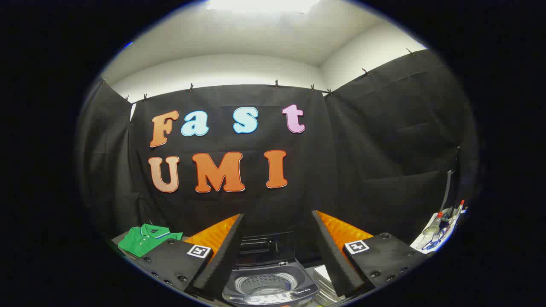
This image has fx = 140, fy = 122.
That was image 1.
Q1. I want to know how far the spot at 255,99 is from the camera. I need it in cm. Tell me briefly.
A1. Somewhere near 115.4 centimetres.

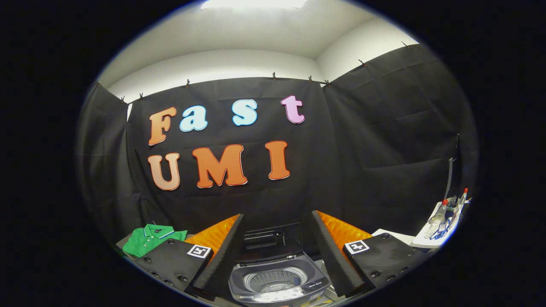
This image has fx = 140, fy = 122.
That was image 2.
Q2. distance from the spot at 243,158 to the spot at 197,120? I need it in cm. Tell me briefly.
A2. About 53.0 centimetres.

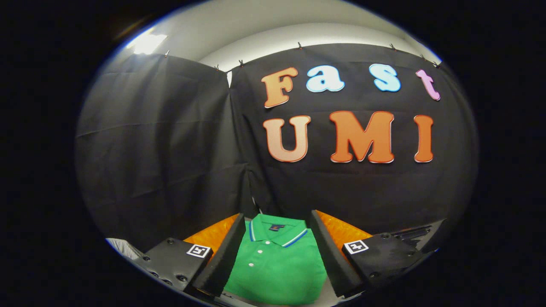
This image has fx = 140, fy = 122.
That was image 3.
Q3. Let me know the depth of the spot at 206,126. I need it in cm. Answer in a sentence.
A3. The depth is 89.9 centimetres.

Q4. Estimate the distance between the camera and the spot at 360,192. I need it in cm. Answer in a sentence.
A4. It's about 72.1 centimetres away.

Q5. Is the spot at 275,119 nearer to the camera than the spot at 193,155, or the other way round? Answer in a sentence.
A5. The closer one is the spot at 193,155.

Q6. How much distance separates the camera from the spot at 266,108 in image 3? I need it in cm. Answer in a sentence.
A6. The depth is 100.5 centimetres.

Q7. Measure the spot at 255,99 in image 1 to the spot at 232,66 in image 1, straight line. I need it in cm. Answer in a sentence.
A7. I'd say 131.9 centimetres.

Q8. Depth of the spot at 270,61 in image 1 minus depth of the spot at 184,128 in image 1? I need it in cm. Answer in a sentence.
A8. The gap is 98.2 centimetres.

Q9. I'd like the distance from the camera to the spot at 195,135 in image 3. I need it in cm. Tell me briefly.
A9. Maybe 82.3 centimetres.

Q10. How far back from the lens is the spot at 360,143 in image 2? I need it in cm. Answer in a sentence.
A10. It's about 98.9 centimetres away.

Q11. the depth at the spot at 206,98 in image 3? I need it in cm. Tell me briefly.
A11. Looks like 89.1 centimetres.

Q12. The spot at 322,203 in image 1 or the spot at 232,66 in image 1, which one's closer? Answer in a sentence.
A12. The spot at 322,203 in image 1 is closest.

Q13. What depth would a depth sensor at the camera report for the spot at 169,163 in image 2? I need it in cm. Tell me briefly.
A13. Roughly 86.3 centimetres.

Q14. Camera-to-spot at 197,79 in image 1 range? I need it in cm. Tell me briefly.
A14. About 147.9 centimetres from the camera.

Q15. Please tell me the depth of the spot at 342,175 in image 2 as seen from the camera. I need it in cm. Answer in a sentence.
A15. The camera is 112.7 centimetres from the spot at 342,175 in image 2.

